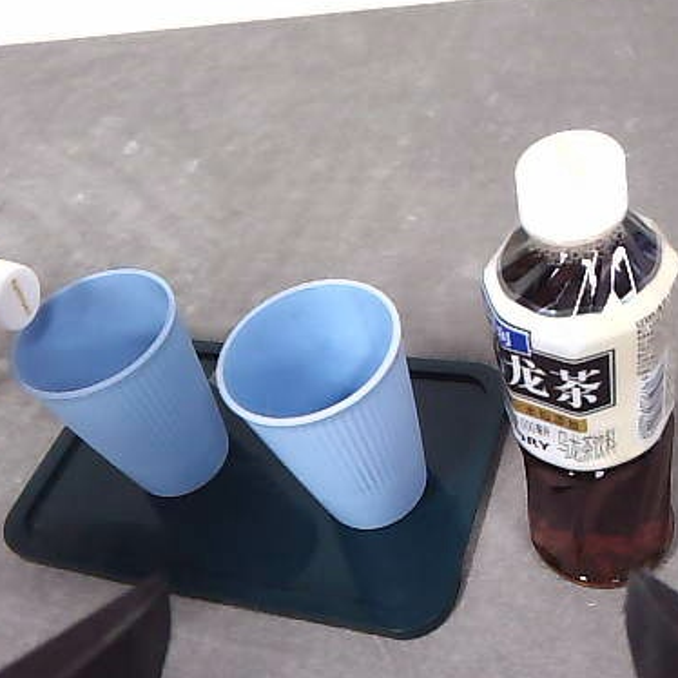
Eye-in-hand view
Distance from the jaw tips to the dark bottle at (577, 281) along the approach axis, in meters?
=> 0.132 m.
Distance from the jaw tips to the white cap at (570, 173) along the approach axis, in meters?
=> 0.130 m.
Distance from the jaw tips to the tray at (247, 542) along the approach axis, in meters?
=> 0.260 m.
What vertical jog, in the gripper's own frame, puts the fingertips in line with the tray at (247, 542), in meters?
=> Down: 0.145 m.
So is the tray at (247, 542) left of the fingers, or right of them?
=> Left.
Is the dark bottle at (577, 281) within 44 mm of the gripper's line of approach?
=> No.
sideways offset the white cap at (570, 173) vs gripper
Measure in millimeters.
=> Right: 47 mm.
